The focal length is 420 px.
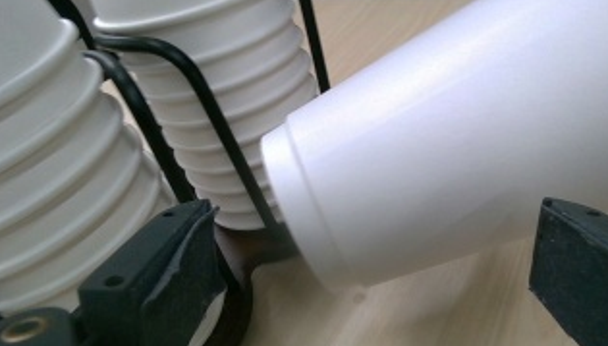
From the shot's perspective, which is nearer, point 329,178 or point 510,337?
point 329,178

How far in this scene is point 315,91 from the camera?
234 mm

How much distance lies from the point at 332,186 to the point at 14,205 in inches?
3.60

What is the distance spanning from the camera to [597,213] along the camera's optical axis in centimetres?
8.1

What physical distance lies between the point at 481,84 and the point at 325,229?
59 mm

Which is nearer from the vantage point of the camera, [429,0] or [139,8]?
[139,8]

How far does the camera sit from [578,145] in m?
0.109

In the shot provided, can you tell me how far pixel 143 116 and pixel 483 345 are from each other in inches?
6.47

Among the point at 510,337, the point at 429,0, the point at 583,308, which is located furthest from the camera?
the point at 429,0

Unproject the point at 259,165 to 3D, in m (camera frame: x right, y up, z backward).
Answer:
(-0.022, 0.004, -0.211)

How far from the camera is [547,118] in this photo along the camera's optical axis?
10.9 centimetres

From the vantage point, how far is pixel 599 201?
121 mm

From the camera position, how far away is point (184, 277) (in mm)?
81

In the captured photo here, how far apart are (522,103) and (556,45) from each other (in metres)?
0.018

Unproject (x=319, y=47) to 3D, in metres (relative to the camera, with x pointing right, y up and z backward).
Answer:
(0.009, 0.068, -0.231)

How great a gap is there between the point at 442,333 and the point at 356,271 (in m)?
0.079

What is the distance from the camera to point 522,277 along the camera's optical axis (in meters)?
0.190

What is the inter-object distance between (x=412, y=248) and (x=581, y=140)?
5.5 centimetres

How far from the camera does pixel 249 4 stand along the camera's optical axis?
18.1 cm

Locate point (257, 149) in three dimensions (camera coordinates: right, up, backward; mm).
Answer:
(-22, 11, -207)

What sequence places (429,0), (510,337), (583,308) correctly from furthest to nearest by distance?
(429,0)
(510,337)
(583,308)

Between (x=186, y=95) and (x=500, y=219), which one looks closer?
(x=500, y=219)

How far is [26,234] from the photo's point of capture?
129 millimetres
